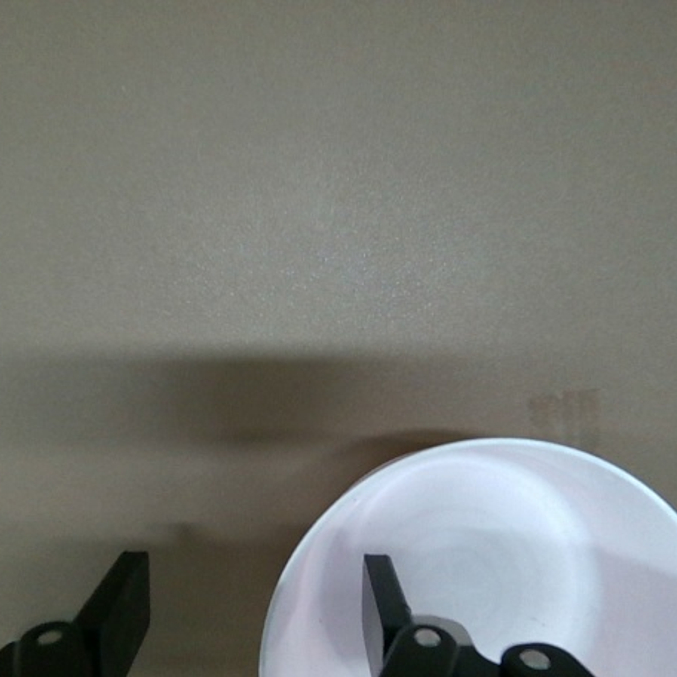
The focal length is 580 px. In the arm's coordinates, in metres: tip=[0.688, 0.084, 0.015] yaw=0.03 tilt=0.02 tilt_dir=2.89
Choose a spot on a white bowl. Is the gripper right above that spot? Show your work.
White bowl: pixel (521, 541)
Where the gripper would land: (261, 544)
Gap right in the image ≈ 0.084 m
Gap up in the image ≈ 0.001 m
Image right, in the arm's axes = (cos(yaw), sin(yaw)) = (cos(0.03), sin(0.03)) = (1.000, 0.030)
Image up, in the arm's axes = (-sin(yaw), cos(yaw)) = (-0.030, 1.000)
Move = gap right × image right + gap up × image up = 0.084 × (1.000, 0.030) + 0.001 × (-0.030, 1.000) = (0.084, 0.004) m
Goal = tip + move = (0.688, 0.084) + (0.084, 0.004) = (0.772, 0.088) m
Length of the move = √(0.084² + 0.004²) = 0.084 m
Lined up (within 0.02 m)? 0.084 ≥ 0.02, so no
